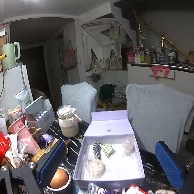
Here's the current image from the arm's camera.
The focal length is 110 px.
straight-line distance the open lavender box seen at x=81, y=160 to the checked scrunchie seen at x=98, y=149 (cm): 9
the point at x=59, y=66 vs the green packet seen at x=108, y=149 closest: green packet seen at x=108, y=149
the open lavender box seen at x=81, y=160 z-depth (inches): 15
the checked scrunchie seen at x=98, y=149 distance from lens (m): 0.43
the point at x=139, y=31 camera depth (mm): 1710
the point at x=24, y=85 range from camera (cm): 87
